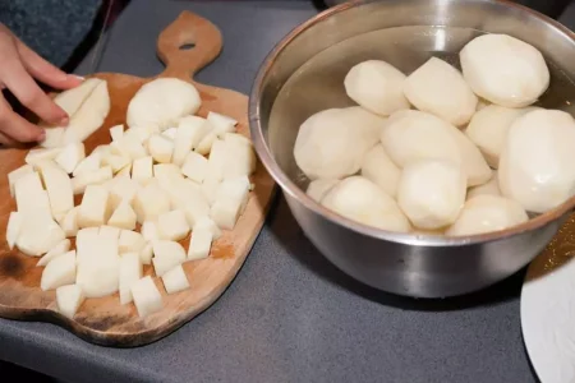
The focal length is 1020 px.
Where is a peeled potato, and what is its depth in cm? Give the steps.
Location: (432, 143)
Edge pixels: (383, 125), (491, 170)
Size in the image = sqrt((491 - 383)^2 + (170 - 125)^2) = 117 px
Physical size: about 9.1 cm
Distance from the camera = focal length * physical size / size in the image = 1020 * 9.1 / 117 = 79.3 cm
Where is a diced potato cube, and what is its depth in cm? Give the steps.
Location: (56, 188)
Edge pixels: (47, 161), (65, 212)
Size in the image = sqrt((65 - 47)^2 + (212 - 161)^2) = 54 px
Physical size: about 4.9 cm
Distance from the camera = focal length * physical size / size in the image = 1020 * 4.9 / 54 = 92.6 cm
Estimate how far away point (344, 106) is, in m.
0.855
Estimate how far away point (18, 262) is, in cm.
88.7
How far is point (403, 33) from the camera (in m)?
0.877
